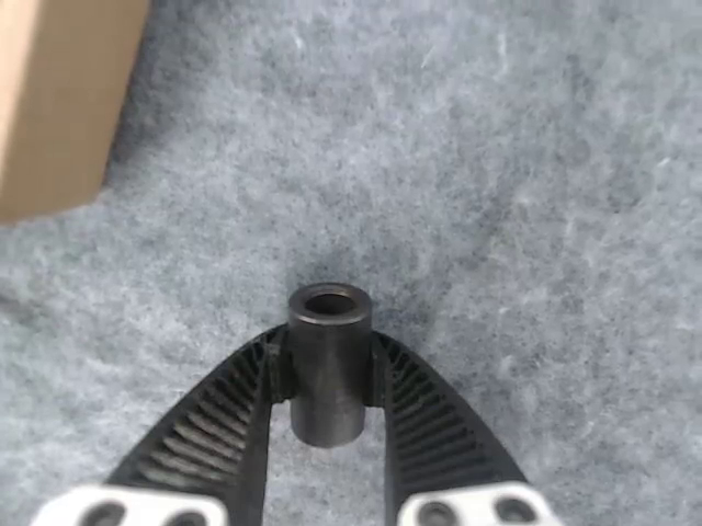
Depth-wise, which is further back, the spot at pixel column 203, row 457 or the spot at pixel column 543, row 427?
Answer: The spot at pixel column 543, row 427
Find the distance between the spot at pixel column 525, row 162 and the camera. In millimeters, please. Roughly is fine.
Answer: About 121 millimeters
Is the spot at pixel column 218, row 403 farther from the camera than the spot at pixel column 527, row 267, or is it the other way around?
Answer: The spot at pixel column 527, row 267
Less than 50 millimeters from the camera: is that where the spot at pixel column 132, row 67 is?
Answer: No
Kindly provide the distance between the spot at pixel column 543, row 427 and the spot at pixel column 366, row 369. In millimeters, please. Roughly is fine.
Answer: About 54 millimeters
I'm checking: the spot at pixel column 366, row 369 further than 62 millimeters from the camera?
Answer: Yes
